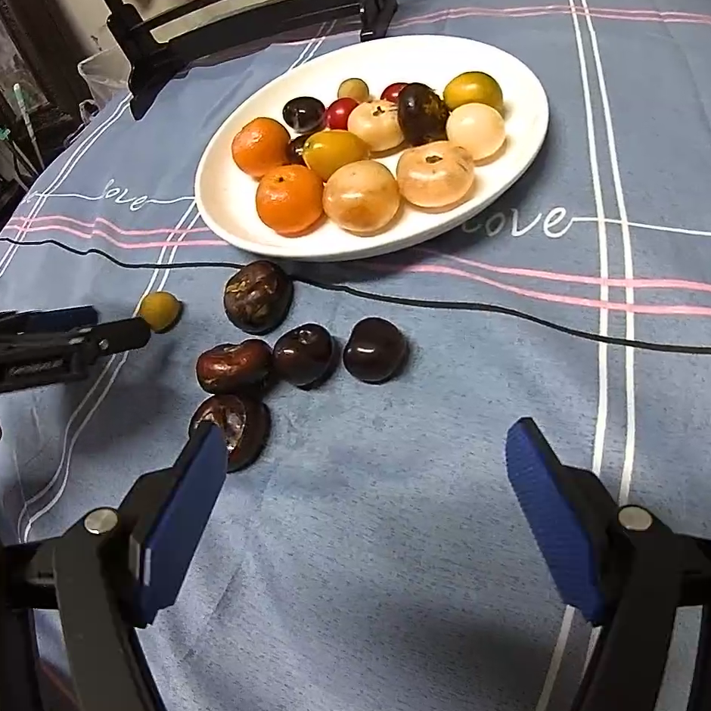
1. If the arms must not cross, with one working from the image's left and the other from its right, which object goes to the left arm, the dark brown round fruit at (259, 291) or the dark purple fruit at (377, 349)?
the dark brown round fruit
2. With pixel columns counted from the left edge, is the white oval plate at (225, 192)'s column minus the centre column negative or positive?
negative
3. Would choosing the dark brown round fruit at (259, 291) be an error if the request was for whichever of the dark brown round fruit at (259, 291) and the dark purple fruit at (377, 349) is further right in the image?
yes
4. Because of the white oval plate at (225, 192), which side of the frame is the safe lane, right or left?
right
